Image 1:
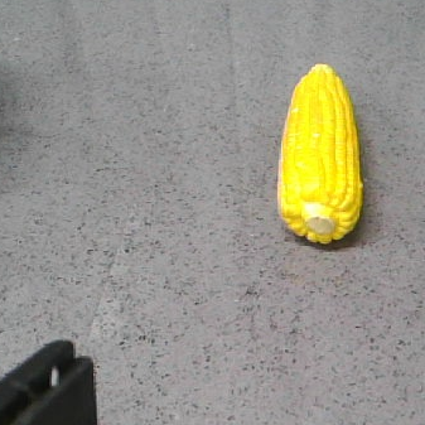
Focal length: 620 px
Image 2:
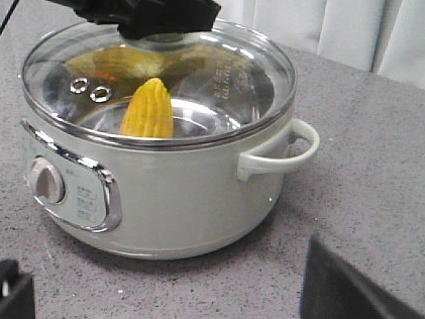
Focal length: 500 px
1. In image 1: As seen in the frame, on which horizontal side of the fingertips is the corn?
right
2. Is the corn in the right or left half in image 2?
left
